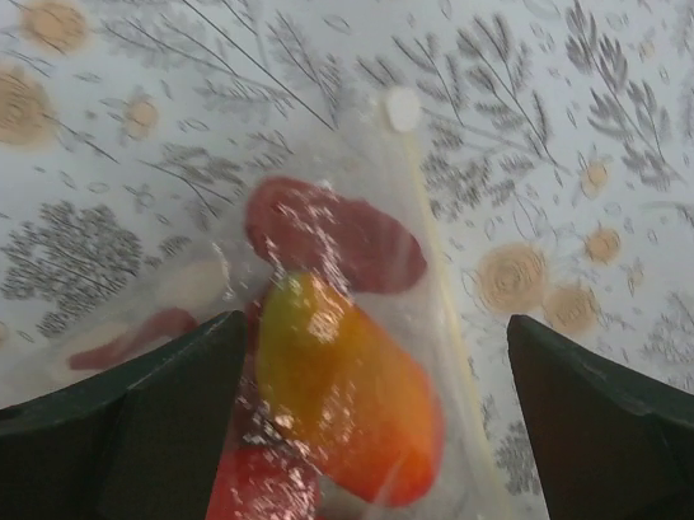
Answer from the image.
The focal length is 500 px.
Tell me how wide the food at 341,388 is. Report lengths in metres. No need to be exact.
0.05

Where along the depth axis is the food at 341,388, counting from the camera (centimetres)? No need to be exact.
18

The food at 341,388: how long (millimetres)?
97

